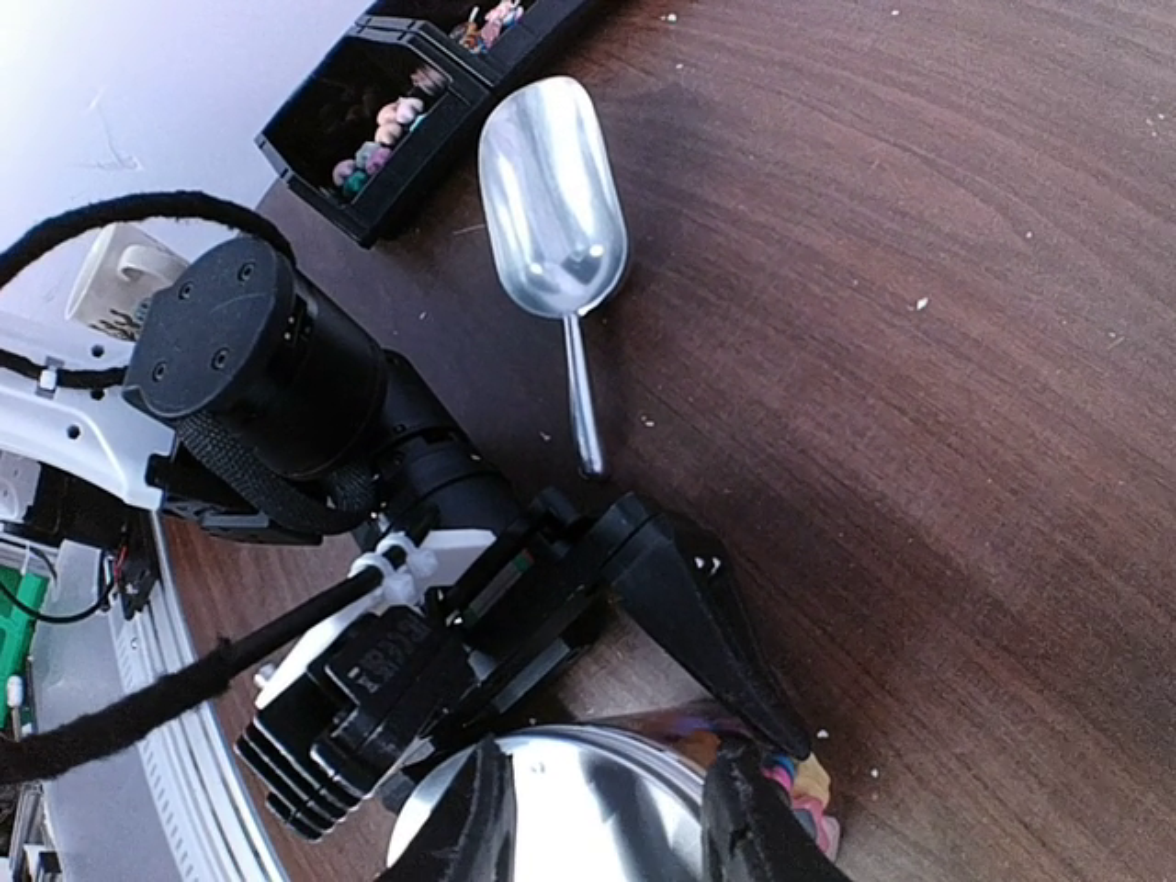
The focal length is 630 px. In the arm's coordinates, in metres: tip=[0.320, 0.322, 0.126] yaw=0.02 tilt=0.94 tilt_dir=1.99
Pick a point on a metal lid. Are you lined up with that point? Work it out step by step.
Metal lid: pixel (610, 803)
Where the gripper would land if lowered vertically: (634, 765)
Gap right in the image ≈ -0.004 m
Gap up in the image ≈ -0.008 m
Image right, in the arm's axes = (cos(yaw), sin(yaw)) = (cos(0.02), sin(0.02)) = (1.000, 0.020)
Image up, in the arm's axes = (-sin(yaw), cos(yaw)) = (-0.020, 1.000)
Move = gap right · image right + gap up · image up = -0.004 · (1.000, 0.020) + (-0.008) · (-0.020, 1.000) = (-0.004, -0.008) m
New position = tip + move = (0.320, 0.322) + (-0.004, -0.008) = (0.316, 0.314) m
Length of the move = √((-0.004)² + (-0.008)²) = 0.009 m
Lined up (within 0.02 m)? 0.009 < 0.02, so yes
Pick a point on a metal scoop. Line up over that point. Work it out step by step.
Metal scoop: pixel (548, 192)
Where the gripper would land if lowered vertically: (634, 765)
Gap right in the image ≈ -0.054 m
Gap up in the image ≈ 0.209 m
Image right, in the arm's axes = (cos(yaw), sin(yaw)) = (cos(0.02), sin(0.02)) = (1.000, 0.020)
Image up, in the arm's axes = (-sin(yaw), cos(yaw)) = (-0.020, 1.000)
Move = gap right · image right + gap up · image up = -0.054 · (1.000, 0.020) + 0.209 · (-0.020, 1.000) = (-0.058, 0.208) m
New position = tip + move = (0.320, 0.322) + (-0.058, 0.208) = (0.262, 0.530) m
Length of the move = √((-0.058)² + 0.208²) = 0.216 m
Lined up already (within 0.02 m)? 0.216 ≥ 0.02, so no
